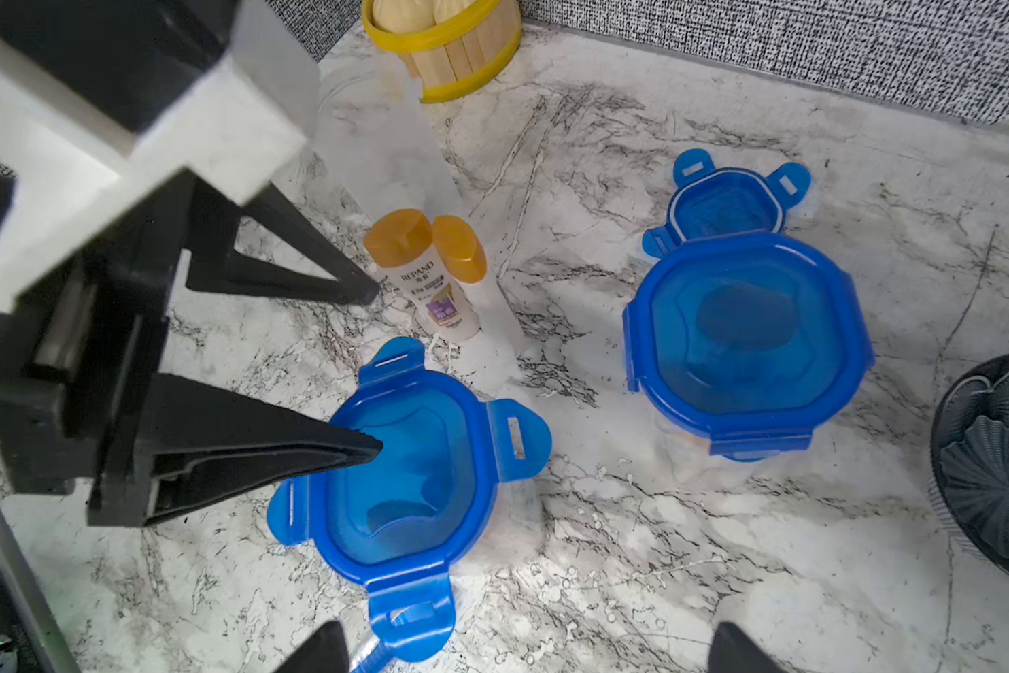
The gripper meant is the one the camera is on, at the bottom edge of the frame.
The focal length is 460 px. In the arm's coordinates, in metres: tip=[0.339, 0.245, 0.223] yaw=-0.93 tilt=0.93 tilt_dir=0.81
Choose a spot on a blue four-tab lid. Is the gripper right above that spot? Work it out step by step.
Blue four-tab lid: pixel (747, 346)
Where the gripper would land: (607, 637)
Offset right in the image ≈ 0.072 m
Offset up in the image ≈ 0.098 m
Image right, in the arm's axes = (cos(yaw), sin(yaw)) = (cos(-0.93), sin(-0.93)) = (0.598, -0.802)
Image up, in the arm's axes = (-sin(yaw), cos(yaw)) = (0.802, 0.598)
Move = offset right × image right + offset up × image up = 0.072 × (0.598, -0.802) + 0.098 × (0.802, 0.598) = (0.122, 0.001) m
Target = tip + move = (0.339, 0.245) + (0.122, 0.001) = (0.461, 0.246) m
Distance to move = √(0.122² + 0.001²) = 0.122 m
Lined up (within 0.02 m)? 0.122 ≥ 0.02, so no
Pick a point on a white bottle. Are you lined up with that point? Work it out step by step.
White bottle: pixel (398, 241)
Where the gripper would land: (607, 637)
Offset right in the image ≈ -0.105 m
Offset up in the image ≈ 0.203 m
Image right, in the arm's axes = (cos(yaw), sin(yaw)) = (cos(-0.93), sin(-0.93)) = (0.598, -0.802)
Image up, in the arm's axes = (-sin(yaw), cos(yaw)) = (0.802, 0.598)
Move = offset right × image right + offset up × image up = -0.105 × (0.598, -0.802) + 0.203 × (0.802, 0.598) = (0.100, 0.206) m
Target = tip + move = (0.339, 0.245) + (0.100, 0.206) = (0.439, 0.451) m
Distance to move = √(0.100² + 0.206²) = 0.229 m
Lined up (within 0.02 m)? 0.229 ≥ 0.02, so no
